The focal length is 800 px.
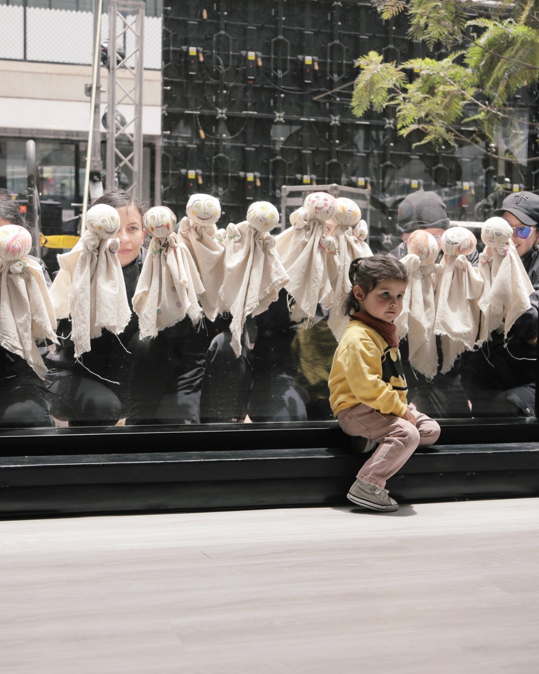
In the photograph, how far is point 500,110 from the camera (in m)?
2.73

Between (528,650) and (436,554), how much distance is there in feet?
1.80

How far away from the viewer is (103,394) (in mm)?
2422

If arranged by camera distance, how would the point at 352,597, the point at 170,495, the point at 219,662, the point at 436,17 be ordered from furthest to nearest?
the point at 436,17
the point at 170,495
the point at 352,597
the point at 219,662

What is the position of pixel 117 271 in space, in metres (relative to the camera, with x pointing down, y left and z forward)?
(-0.20, 0.46, 2.39)

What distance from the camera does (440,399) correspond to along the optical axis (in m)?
2.70

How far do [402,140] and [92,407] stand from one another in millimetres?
1327

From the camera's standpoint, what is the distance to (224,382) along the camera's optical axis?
8.29ft

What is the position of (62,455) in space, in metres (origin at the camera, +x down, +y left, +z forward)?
(0.34, 0.60, 2.31)

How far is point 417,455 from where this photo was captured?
96.4 inches

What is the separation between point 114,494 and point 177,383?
41 centimetres

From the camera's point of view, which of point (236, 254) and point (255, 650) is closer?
point (255, 650)

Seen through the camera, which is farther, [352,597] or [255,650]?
[352,597]

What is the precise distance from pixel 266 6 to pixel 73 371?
128 centimetres

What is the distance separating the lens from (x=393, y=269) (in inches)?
93.9

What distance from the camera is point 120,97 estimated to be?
92.0 inches

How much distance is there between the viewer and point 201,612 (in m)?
1.59

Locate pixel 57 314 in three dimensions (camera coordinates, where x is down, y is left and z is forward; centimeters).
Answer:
(-7, 63, 238)

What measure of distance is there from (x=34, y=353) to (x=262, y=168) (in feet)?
2.96

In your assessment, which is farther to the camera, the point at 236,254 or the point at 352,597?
the point at 236,254

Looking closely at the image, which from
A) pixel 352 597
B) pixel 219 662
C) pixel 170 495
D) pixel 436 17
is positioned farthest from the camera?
pixel 436 17

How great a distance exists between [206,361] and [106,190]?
604 millimetres

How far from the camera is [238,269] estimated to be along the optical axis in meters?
2.49
